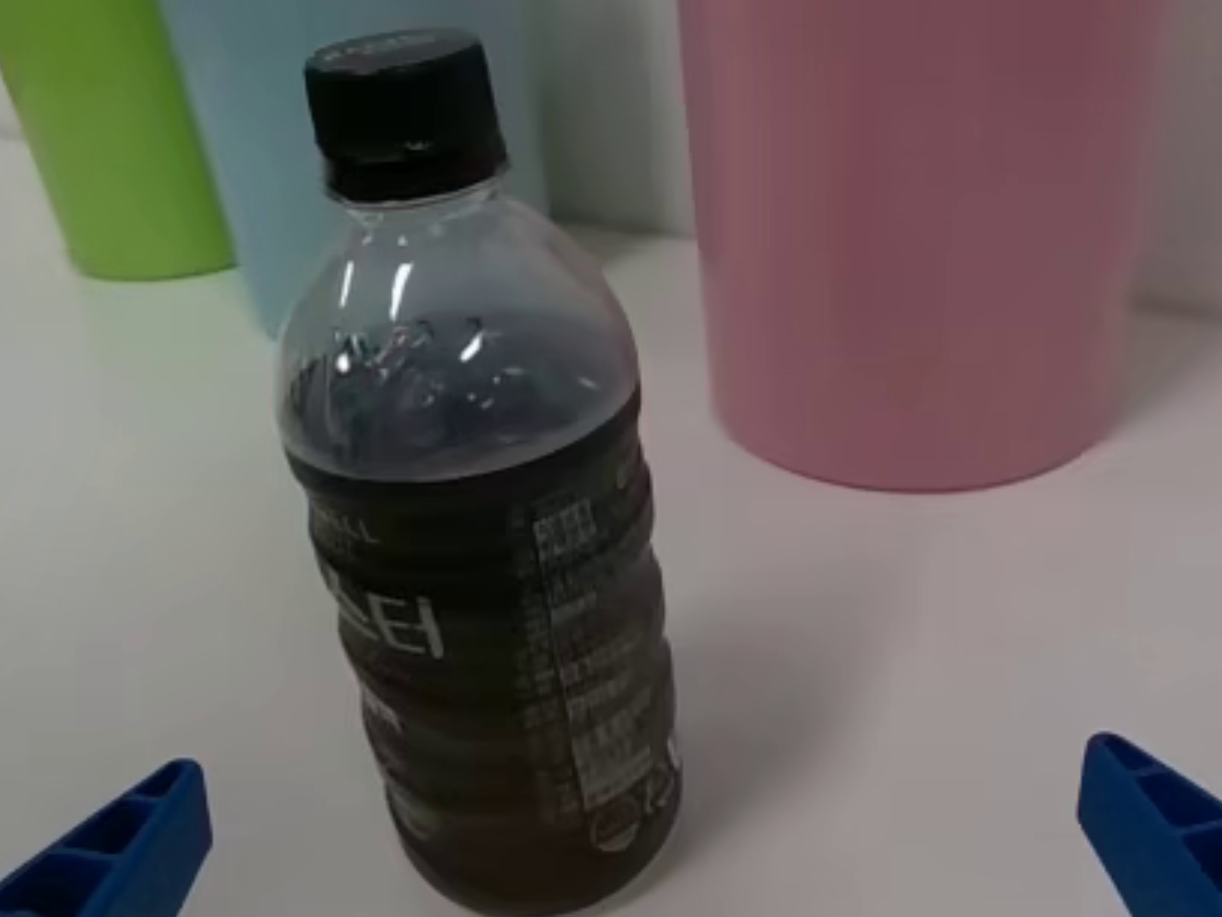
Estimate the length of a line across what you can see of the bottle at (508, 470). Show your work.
True span ≈ 6.2 cm
Endpoints: (302, 494), (642, 455)
Span in the image = √((642 - 302)² + (494 - 455)²) = 342 px
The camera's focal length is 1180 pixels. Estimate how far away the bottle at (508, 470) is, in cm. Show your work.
Distance = focal length × true span / span in the image = 1180 × 6.2 / 342 = 21.4 cm
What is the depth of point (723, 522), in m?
0.392
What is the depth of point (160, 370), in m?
0.535
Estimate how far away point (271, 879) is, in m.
0.279
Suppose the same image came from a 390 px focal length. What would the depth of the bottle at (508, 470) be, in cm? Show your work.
Distance = focal length × true span / span in the image = 390 × 6.2 / 342 = 7.1 cm
